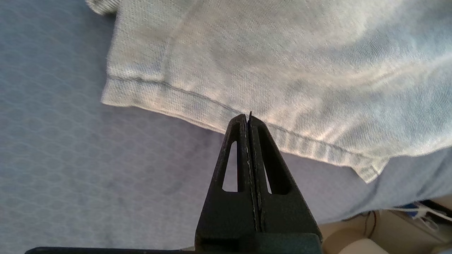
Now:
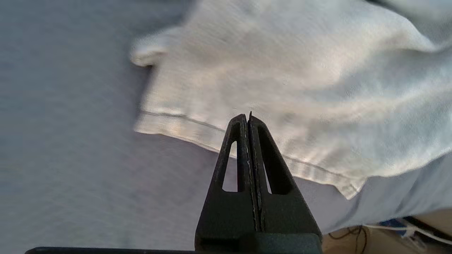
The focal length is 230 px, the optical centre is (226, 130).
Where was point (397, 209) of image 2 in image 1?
[419, 192]
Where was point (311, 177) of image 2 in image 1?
[326, 158]
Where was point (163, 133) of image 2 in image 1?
[138, 105]
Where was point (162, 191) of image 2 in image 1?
[146, 178]
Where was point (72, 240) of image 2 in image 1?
[39, 239]
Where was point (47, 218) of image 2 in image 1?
[0, 215]
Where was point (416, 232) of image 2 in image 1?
[428, 213]
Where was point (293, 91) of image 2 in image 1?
[305, 51]
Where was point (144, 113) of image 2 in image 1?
[113, 80]
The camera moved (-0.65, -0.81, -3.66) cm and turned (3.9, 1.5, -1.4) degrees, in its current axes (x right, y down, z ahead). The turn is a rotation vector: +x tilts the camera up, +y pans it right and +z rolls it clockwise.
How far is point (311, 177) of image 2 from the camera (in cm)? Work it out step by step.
Same point in image 1: (326, 158)
Lens distortion: small
With the camera's turn undone = (326, 158) rotated by (-3.9, -1.5, 1.4) degrees = (319, 176)
Disparity in x = 319 − 311 = 8 px, too small to triangulate
Estimated depth ≈ 24.3 cm
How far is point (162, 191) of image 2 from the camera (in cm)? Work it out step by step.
Same point in image 1: (146, 178)
Lens distortion: small
With the camera's turn undone = (146, 178) rotated by (-3.9, -1.5, 1.4) degrees = (136, 193)
Disparity in x = 136 − 162 = -26 px
Pixels from centre = 136 − 226 = -90 px
Depth = (focal length × move right − pixels from centre × move ahead) ÷ disparity = (230 × (-0.65) − (-90) × (-3.66)) ÷ (-26) = (-149.5 − 329.4) ÷ (-26) = -478.9 ÷ (-26) = 18.4 cm
